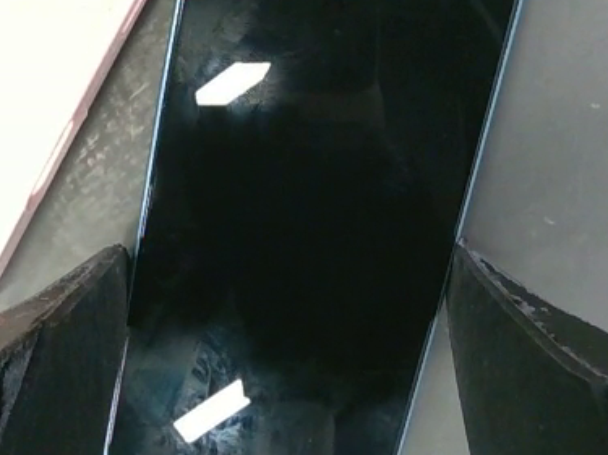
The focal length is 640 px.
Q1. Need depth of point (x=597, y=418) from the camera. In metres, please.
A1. Its depth is about 0.076m.

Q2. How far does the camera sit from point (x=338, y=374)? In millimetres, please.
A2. Roughly 157mm from the viewpoint.

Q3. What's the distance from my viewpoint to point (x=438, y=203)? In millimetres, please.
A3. Around 146mm.

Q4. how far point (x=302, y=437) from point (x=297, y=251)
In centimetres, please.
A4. Approximately 4.8cm.

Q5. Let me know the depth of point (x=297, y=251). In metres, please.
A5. Depth: 0.148m.

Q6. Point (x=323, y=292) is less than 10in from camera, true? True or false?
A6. true

